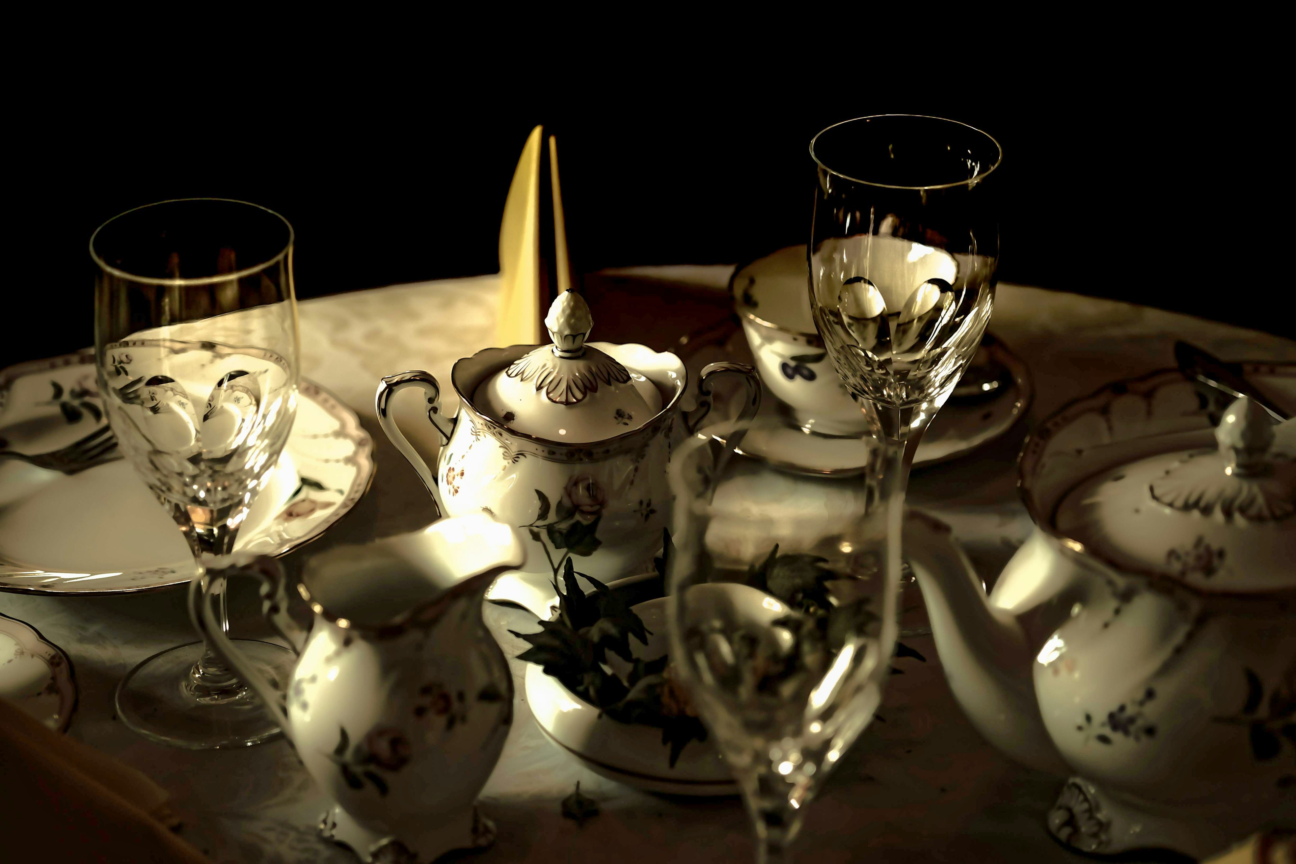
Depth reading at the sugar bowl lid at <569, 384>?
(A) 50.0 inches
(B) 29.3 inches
B
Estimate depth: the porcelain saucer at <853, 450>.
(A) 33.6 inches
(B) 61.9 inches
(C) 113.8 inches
A
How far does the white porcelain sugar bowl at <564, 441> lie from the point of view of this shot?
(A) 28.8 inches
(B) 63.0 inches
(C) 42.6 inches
A
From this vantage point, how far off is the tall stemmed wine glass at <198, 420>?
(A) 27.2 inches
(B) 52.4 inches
A
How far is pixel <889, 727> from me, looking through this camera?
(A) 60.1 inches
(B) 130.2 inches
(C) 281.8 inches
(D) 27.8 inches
D
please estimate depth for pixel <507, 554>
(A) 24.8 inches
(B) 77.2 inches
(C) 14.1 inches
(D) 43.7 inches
A
